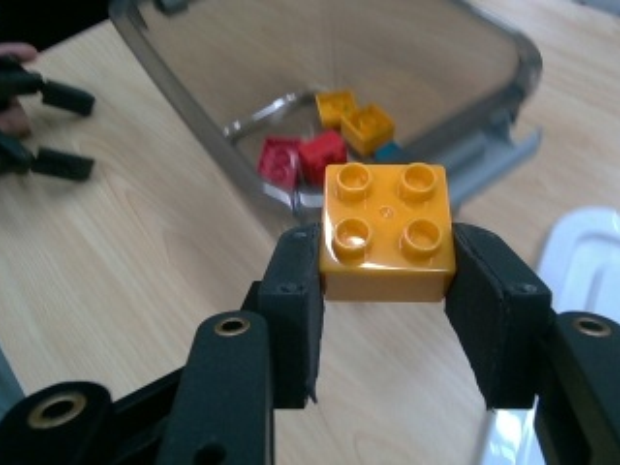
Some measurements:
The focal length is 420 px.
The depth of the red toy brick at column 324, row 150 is 31 cm.
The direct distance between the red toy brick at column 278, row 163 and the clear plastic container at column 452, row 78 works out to 14 cm.
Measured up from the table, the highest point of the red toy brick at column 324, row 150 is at 4 cm.
